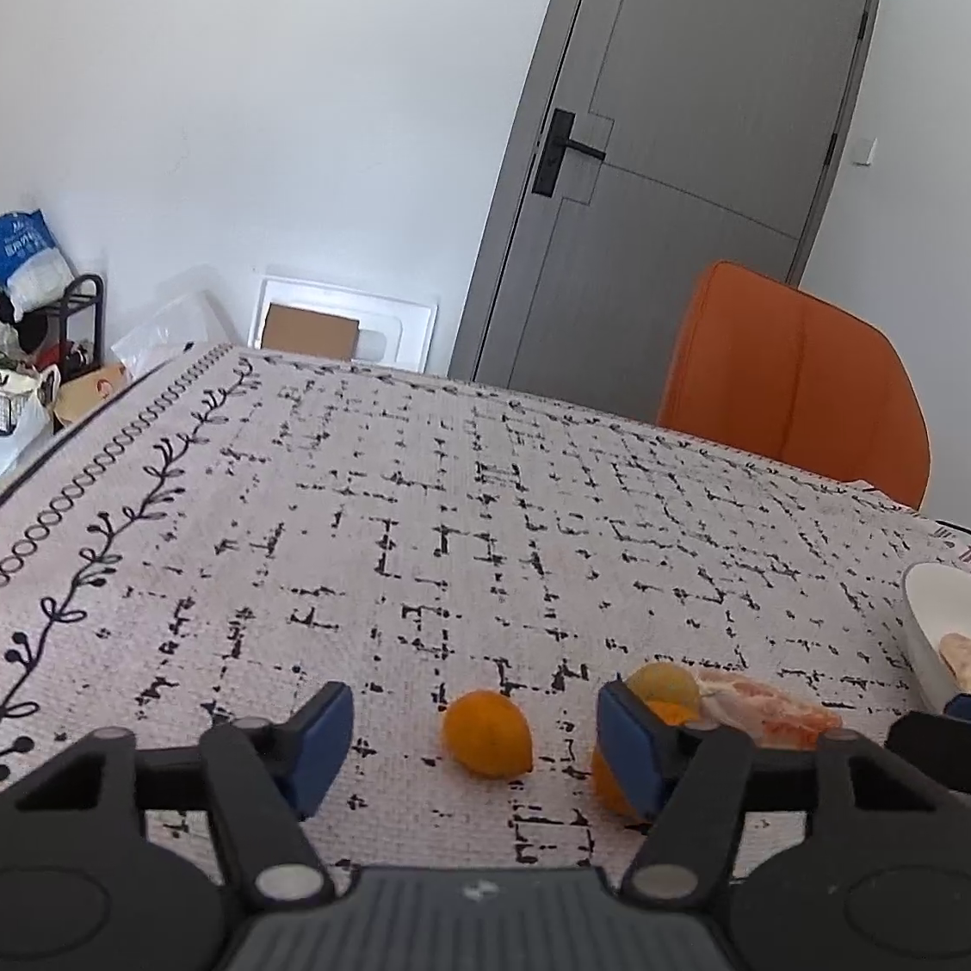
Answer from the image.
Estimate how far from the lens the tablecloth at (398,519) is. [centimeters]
Approximately 27.7 centimeters.
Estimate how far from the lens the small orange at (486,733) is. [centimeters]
Approximately 17.1 centimeters.
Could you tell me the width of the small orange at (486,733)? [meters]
0.026 meters wide.
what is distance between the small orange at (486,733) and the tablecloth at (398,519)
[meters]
0.128 meters
